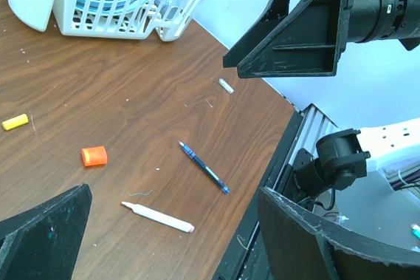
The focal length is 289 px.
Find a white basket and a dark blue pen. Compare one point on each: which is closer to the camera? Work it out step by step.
White basket: at (36, 10), depth: about 45.2 cm
Dark blue pen: at (203, 166), depth: about 50.1 cm
Compare the depths: 45.2 < 50.1
Answer: white basket
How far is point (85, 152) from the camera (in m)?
0.404
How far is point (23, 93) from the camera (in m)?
0.424
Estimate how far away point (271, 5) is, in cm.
32.1
